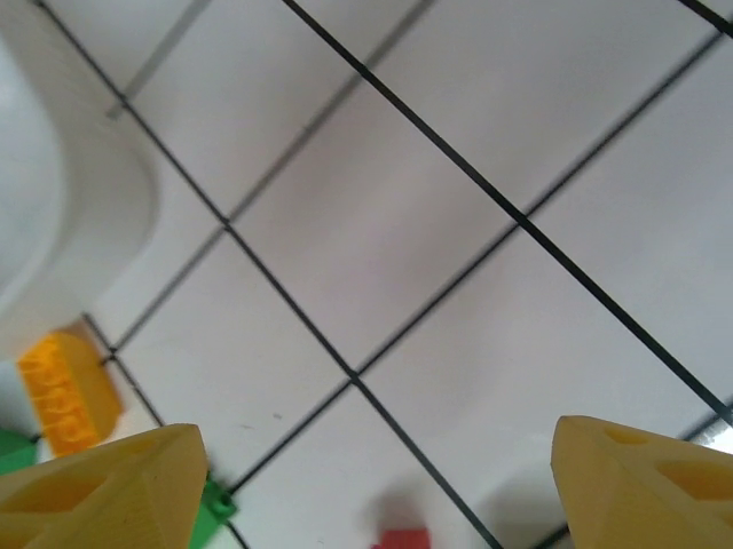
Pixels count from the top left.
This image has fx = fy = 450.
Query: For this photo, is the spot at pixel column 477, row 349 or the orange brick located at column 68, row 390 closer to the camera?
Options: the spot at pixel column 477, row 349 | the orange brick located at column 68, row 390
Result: the spot at pixel column 477, row 349
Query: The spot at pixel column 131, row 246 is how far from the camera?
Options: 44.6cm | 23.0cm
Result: 23.0cm
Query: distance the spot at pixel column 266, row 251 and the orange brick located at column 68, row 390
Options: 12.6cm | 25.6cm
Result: 12.6cm
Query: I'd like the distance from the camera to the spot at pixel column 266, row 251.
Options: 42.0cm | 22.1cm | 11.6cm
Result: 22.1cm
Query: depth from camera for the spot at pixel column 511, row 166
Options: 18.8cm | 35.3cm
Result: 18.8cm
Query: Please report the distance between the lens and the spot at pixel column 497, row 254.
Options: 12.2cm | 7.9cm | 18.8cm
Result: 18.8cm
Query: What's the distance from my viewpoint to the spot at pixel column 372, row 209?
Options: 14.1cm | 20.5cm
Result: 20.5cm
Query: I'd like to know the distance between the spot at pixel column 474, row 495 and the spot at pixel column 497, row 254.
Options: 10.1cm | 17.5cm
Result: 10.1cm
